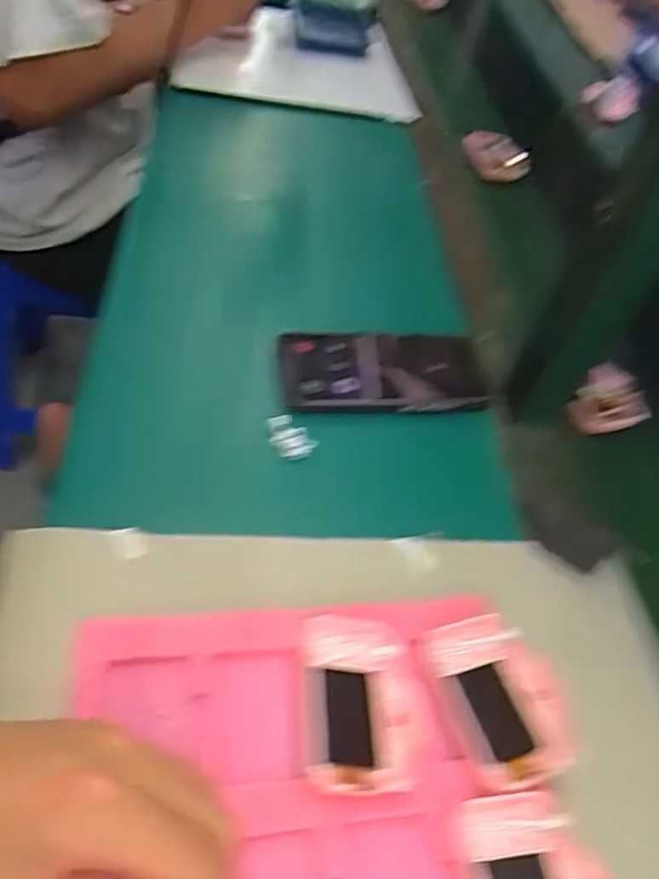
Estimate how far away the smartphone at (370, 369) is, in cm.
52.6
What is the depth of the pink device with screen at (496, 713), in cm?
35.2
